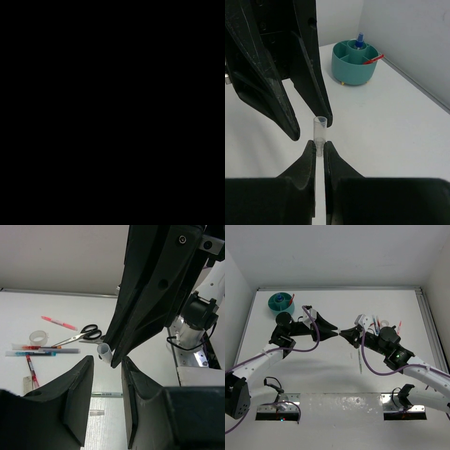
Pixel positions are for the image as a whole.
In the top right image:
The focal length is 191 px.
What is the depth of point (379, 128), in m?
0.530
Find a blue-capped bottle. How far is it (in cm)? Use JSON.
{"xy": [360, 40], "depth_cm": 57.1}
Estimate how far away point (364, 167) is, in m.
0.452
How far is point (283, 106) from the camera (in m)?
0.140
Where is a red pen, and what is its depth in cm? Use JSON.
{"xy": [373, 59], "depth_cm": 56.6}
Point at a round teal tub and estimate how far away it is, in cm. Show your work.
Pixel: (353, 72)
Edges: (337, 43), (370, 78)
Apparent span = sqrt((370 - 337)^2 + (78 - 43)^2) = 48 px
Physical span: about 15.9 cm
Depth = focal length * physical span / apparent span = 191 * 15.9 / 48 = 63.3 cm
